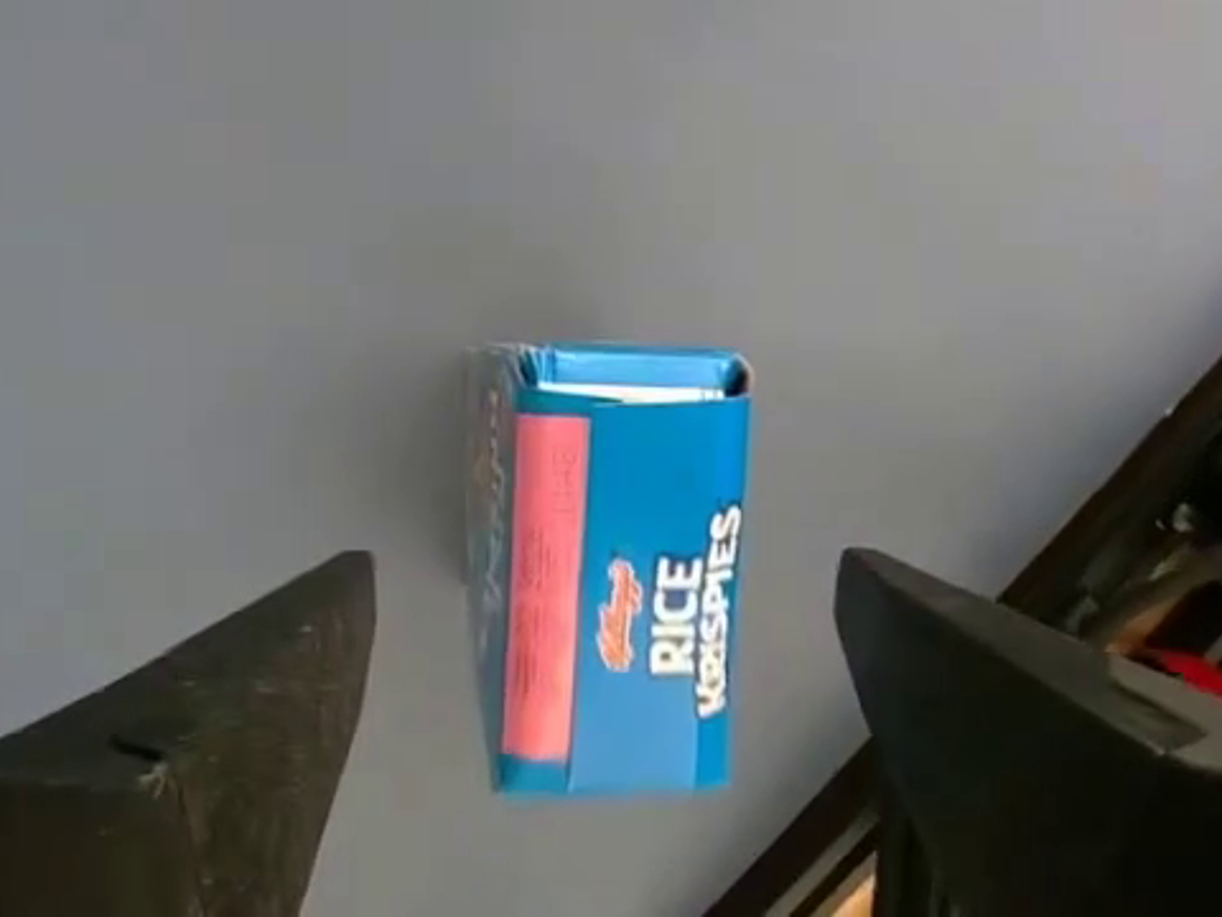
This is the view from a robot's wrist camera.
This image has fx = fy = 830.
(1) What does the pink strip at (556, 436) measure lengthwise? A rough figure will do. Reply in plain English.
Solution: At full length, the pink strip at (556, 436) measures close to 6 cm.
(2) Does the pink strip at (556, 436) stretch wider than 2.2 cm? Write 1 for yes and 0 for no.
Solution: 0
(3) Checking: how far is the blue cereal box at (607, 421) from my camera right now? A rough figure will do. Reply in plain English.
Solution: Looking through the camera, the blue cereal box at (607, 421) is about 13 cm away.
